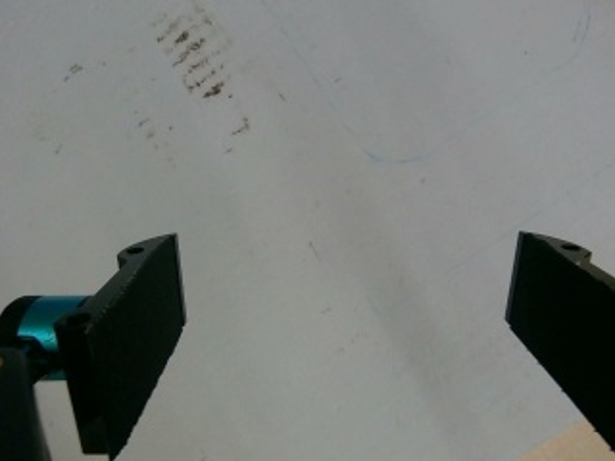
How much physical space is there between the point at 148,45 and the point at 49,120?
0.293ft

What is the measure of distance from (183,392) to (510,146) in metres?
0.274

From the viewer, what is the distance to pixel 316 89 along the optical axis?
285 millimetres

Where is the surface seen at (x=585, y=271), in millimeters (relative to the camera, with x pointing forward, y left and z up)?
(80, -53, -8)

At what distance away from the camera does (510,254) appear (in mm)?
274

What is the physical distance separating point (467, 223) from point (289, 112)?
0.462ft

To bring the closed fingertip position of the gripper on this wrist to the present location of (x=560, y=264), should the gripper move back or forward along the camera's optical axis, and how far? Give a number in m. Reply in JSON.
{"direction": "back", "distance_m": 0.026}

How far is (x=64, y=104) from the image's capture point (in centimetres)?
29.4

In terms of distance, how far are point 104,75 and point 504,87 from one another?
27.6 centimetres

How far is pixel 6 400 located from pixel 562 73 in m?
0.331

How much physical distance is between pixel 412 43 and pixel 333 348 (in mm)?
212

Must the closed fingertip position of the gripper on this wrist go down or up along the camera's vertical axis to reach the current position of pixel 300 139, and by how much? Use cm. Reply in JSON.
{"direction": "up", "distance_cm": 6.8}

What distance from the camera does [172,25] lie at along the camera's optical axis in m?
0.292

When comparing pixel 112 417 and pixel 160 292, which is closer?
pixel 112 417

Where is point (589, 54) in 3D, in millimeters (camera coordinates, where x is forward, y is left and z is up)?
(277, -186, 116)

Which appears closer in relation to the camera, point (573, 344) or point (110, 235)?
point (573, 344)

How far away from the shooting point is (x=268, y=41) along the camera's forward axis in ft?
0.945

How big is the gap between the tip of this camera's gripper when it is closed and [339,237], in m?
0.168

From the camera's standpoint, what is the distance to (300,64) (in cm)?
28.6

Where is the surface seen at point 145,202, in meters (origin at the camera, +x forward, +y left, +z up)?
(0.287, 0.113, 0.019)

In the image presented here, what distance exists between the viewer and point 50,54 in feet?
0.971

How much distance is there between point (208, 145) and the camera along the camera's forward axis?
287mm

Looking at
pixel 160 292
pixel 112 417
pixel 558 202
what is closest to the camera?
pixel 112 417

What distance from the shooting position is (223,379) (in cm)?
28.0

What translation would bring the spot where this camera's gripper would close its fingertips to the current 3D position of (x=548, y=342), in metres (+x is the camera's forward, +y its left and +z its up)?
(-0.022, -0.045, -0.018)

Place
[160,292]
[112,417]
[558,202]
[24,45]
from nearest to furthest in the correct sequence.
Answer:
1. [112,417]
2. [160,292]
3. [558,202]
4. [24,45]

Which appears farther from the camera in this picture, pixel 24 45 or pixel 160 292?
pixel 24 45
